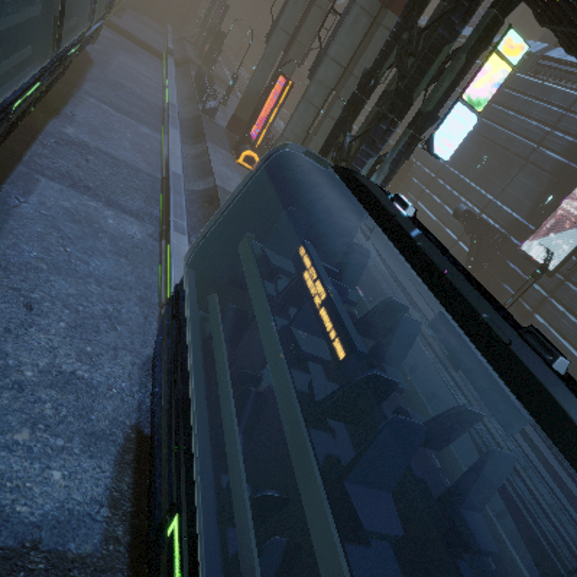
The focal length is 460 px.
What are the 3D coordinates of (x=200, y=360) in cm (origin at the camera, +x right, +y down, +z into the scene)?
(-123, 104, 629)

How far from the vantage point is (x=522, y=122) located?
91.5ft

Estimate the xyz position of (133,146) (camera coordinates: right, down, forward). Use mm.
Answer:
(-7330, -6443, 22813)

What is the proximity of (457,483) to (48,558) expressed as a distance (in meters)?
5.78

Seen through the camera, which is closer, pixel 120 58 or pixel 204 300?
pixel 204 300

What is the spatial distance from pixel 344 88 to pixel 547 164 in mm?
11588

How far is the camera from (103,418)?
8.67 m

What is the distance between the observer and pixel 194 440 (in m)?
5.06

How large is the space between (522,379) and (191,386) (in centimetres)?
390

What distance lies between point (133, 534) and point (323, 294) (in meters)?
5.59

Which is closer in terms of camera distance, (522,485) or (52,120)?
(522,485)

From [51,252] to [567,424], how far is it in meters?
12.5

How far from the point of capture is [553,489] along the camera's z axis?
14.9 metres

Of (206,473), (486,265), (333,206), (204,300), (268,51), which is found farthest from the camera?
(268,51)

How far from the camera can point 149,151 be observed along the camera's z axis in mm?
23620

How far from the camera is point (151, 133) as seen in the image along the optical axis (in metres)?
26.1

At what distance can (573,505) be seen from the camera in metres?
14.8

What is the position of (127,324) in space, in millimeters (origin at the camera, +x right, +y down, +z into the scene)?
(-4052, 981, 11518)

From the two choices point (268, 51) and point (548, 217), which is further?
point (268, 51)

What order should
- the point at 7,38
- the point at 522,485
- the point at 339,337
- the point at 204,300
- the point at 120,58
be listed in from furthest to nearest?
the point at 120,58
the point at 522,485
the point at 7,38
the point at 204,300
the point at 339,337

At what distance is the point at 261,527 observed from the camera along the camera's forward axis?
5.41 metres

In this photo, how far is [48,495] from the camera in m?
6.83

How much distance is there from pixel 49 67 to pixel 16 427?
12450 mm
